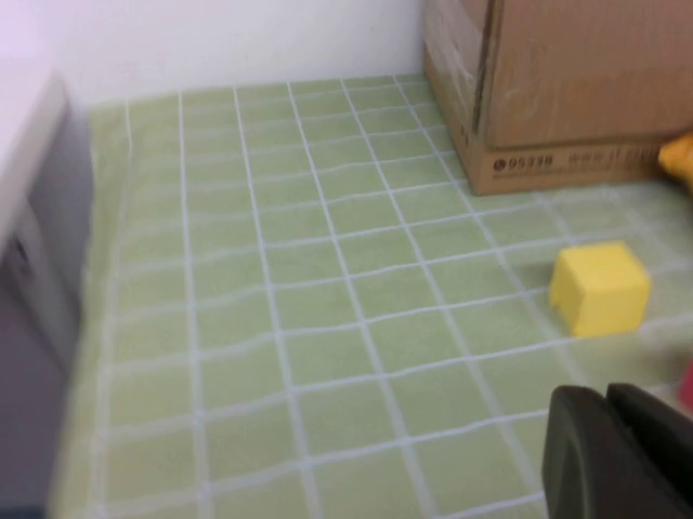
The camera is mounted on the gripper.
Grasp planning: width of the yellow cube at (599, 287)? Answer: Probably around 2.3in.
